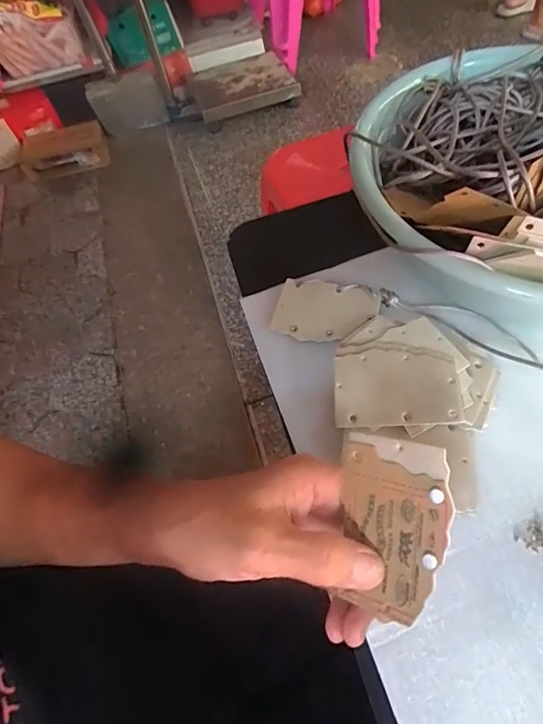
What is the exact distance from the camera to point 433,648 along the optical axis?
265 mm

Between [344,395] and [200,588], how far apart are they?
0.669 ft

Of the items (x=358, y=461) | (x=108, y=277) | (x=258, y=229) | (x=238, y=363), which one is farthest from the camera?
(x=108, y=277)

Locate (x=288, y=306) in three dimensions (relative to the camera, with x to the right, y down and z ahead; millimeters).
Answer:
(17, -50, 381)

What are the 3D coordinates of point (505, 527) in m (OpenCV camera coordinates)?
(0.148, 0.101, 0.282)

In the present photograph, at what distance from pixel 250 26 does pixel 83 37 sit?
2.452ft

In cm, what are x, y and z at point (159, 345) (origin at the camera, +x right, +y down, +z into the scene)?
(-30.1, -6.1, 133.1)

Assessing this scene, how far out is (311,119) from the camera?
186.4 centimetres

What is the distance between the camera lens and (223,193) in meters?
1.65

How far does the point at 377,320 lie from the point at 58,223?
1.65 metres

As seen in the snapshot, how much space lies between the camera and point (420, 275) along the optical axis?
37.3 cm

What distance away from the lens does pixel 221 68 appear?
1884 millimetres

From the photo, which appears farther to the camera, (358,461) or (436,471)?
(358,461)

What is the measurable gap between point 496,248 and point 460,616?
21.7 centimetres

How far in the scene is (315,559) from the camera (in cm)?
22.3

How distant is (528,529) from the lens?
0.912 ft

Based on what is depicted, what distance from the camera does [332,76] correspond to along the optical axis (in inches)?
74.80

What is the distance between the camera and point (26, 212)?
5.694 feet

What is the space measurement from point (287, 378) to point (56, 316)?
1.25 m

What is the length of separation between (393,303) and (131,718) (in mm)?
343

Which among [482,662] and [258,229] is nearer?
[482,662]

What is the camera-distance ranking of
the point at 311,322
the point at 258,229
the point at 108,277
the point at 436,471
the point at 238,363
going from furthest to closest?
the point at 108,277 → the point at 238,363 → the point at 258,229 → the point at 311,322 → the point at 436,471

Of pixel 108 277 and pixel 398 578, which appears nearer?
pixel 398 578
